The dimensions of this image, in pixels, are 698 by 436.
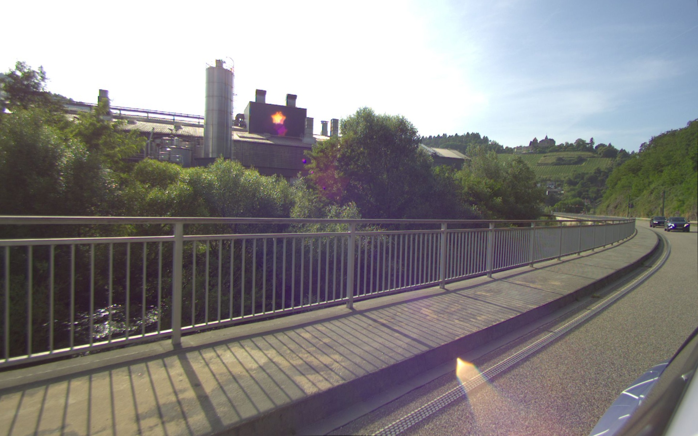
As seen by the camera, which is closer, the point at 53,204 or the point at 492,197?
the point at 53,204

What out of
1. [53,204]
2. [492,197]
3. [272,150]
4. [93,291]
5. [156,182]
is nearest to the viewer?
[53,204]

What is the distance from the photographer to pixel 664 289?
25.6 ft

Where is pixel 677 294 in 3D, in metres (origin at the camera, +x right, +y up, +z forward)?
(6.60, -1.54, 7.16)

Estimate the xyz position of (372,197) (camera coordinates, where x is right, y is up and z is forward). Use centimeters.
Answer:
(252, 141, 3243)

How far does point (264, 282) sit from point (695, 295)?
1957 centimetres

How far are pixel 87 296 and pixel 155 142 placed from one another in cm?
4046

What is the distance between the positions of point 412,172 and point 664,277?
24041mm

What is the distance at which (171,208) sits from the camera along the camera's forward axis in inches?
767

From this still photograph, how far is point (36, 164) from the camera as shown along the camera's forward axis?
1742 cm

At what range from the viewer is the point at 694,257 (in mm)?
13869

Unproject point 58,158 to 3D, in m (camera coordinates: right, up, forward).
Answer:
(-14.64, 2.71, 18.51)

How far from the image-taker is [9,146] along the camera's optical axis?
16844 millimetres

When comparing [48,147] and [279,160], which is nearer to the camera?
[48,147]

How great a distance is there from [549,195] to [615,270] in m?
67.6

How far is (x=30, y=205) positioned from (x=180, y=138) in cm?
4202

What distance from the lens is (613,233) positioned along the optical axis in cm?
1675

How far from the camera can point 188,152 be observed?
5200 centimetres

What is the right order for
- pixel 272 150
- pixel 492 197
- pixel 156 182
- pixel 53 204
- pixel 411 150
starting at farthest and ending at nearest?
1. pixel 272 150
2. pixel 492 197
3. pixel 411 150
4. pixel 156 182
5. pixel 53 204

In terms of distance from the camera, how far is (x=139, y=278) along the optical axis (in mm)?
22123

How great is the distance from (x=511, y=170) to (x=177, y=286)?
210ft

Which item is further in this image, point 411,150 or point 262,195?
point 411,150

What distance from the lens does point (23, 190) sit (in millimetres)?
16320
